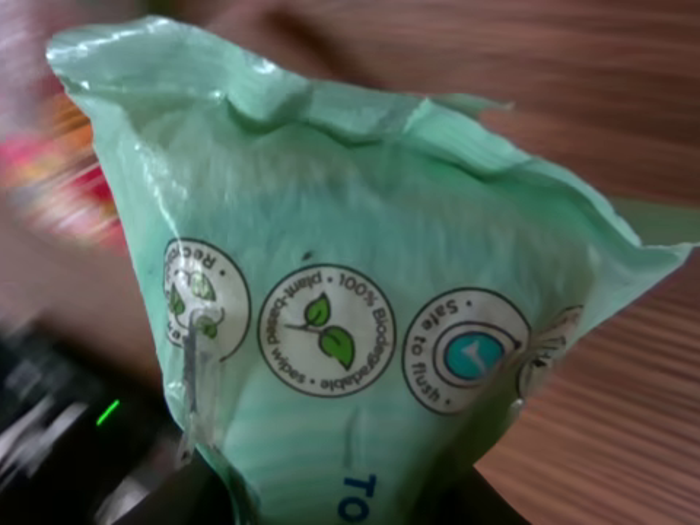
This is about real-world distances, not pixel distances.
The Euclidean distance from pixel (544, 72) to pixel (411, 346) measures 8.3 cm.
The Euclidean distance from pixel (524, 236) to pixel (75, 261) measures 34.0 cm.
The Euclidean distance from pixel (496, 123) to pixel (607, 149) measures 2.7 cm.
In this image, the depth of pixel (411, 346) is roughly 6.4 cm.
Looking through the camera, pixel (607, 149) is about 11.6 cm away.
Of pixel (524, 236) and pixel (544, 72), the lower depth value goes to pixel (524, 236).
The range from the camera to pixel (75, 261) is 32.5 cm.
